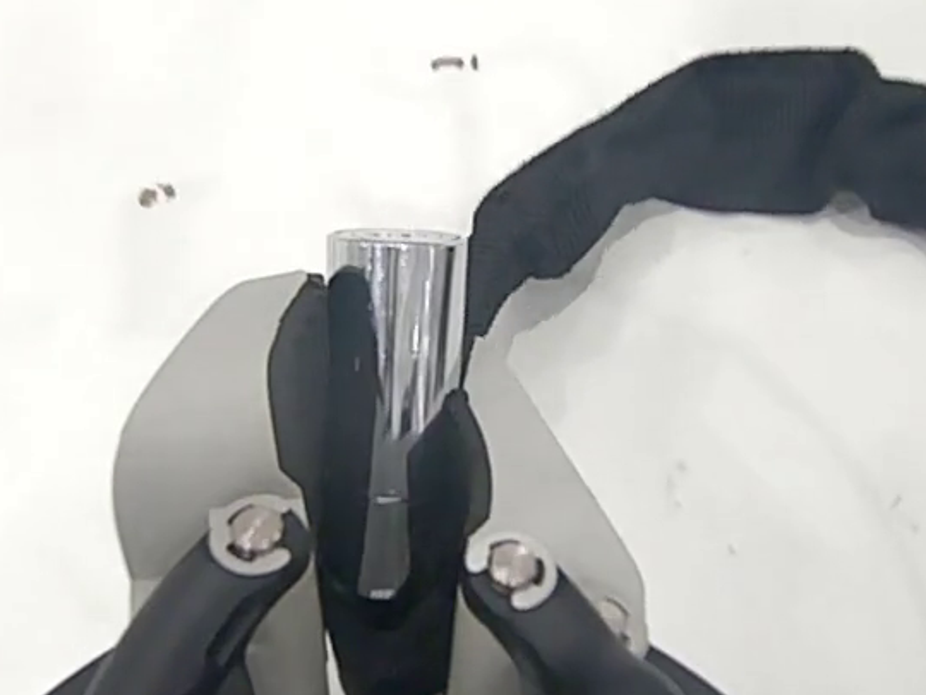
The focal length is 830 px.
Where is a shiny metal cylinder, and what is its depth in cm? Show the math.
Location: (408, 270)
Edges: (396, 230), (396, 589)
Span in the image = 589 - 230 = 359 px
Real span ≈ 4.8 cm
Depth = focal length · real span / span in the image = 830 · 4.8 / 359 = 11.1 cm
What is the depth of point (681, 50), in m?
0.196
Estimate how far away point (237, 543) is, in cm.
8.5
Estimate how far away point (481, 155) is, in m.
0.192
